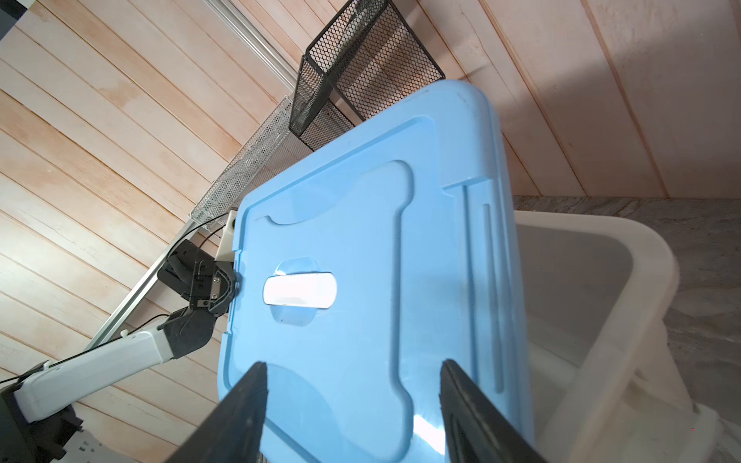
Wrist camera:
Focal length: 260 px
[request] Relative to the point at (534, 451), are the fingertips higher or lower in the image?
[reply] higher
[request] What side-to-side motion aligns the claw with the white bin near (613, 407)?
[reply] 11.5 centimeters right
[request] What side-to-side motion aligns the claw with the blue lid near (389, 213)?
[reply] 2.6 centimeters right
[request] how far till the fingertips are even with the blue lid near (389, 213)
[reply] approx. 8.9 centimeters
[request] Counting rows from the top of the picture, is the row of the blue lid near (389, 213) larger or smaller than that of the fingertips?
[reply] smaller
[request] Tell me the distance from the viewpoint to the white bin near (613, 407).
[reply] approx. 11.2 centimeters
